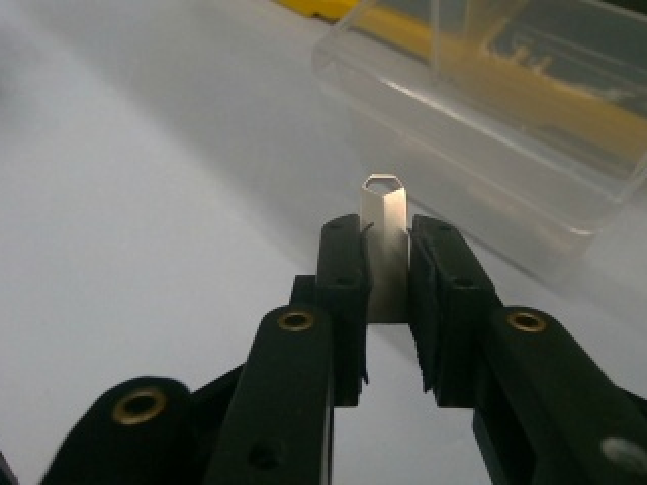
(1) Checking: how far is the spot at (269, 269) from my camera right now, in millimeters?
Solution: Roughly 234 millimeters.
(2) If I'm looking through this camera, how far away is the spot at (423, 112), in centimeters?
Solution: The spot at (423, 112) sits about 14.0 centimeters away.
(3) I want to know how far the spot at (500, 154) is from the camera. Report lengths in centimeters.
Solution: 12.8 centimeters from the camera.
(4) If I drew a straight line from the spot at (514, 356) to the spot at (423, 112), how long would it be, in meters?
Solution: Estimated: 0.098 meters.
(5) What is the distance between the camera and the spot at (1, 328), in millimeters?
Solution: 245 millimeters, roughly.
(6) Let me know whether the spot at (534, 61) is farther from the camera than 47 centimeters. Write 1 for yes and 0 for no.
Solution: 0
